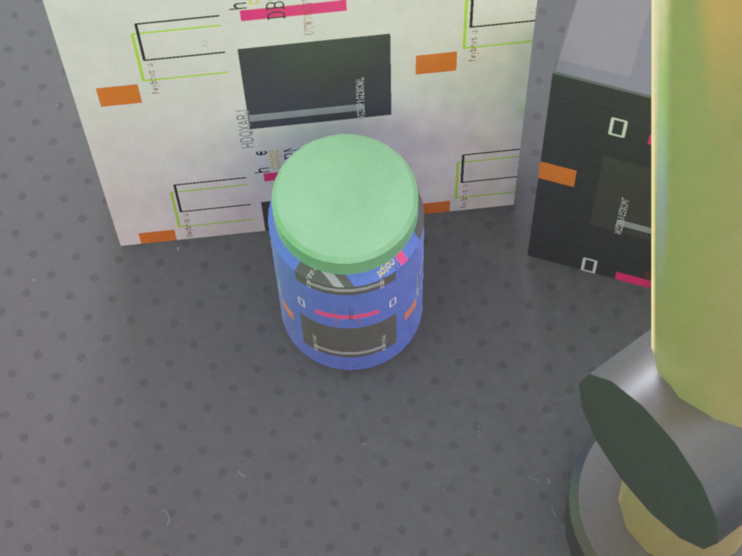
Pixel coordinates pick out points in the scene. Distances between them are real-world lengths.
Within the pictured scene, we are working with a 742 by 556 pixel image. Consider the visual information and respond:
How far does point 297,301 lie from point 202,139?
86 mm

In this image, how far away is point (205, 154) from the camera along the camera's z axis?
84.9cm

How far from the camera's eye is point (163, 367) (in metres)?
0.90

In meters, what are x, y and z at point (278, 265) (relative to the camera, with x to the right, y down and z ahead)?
(-0.042, -0.006, 0.824)

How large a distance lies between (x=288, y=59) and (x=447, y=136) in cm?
10.7

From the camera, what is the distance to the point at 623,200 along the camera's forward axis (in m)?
0.84

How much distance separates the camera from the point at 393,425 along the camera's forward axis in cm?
88.0

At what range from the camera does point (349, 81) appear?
805 mm

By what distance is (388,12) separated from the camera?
76.0cm

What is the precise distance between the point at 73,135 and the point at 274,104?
177 millimetres

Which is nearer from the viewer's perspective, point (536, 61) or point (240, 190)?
point (240, 190)

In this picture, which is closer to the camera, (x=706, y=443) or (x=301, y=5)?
(x=706, y=443)

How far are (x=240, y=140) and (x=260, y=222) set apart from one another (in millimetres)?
84

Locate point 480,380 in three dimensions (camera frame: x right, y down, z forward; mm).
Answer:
(53, 50, 890)

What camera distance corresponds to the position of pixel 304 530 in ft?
2.82

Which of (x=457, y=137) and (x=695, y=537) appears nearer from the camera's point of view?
(x=695, y=537)

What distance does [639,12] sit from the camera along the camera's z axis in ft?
2.53
